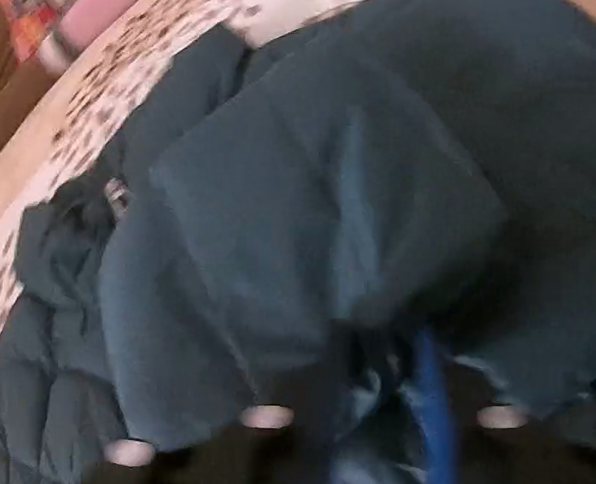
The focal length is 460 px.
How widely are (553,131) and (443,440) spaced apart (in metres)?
0.130

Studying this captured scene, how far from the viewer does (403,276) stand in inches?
4.90

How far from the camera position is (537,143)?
0.149m

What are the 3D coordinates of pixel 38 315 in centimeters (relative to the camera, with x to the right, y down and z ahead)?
(-20.2, 5.7, 30.4)

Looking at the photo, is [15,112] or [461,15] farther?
[15,112]

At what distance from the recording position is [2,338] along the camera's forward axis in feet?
1.070

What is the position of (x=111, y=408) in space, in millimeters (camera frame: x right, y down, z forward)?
(-105, 90, 222)

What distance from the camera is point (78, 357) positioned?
10.04 inches

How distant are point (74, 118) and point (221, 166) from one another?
507 mm

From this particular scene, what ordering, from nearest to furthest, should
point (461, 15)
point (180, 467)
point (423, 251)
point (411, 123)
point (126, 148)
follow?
point (180, 467) → point (423, 251) → point (411, 123) → point (461, 15) → point (126, 148)

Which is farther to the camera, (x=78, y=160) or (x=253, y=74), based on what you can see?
(x=78, y=160)

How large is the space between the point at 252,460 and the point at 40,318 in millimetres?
300

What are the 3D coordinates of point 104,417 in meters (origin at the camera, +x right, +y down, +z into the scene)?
(-0.111, 0.096, 0.221)

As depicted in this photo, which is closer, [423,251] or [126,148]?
[423,251]

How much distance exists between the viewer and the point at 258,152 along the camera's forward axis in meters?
0.175

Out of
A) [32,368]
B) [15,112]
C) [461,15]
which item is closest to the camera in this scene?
[461,15]

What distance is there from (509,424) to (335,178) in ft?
0.336

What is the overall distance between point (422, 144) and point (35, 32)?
98.4 centimetres

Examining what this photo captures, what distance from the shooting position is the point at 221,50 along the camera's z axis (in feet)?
1.057

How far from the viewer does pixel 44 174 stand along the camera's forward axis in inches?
21.37

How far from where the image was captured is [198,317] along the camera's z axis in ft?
0.580

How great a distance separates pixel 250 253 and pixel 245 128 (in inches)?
2.22

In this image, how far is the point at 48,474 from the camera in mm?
219
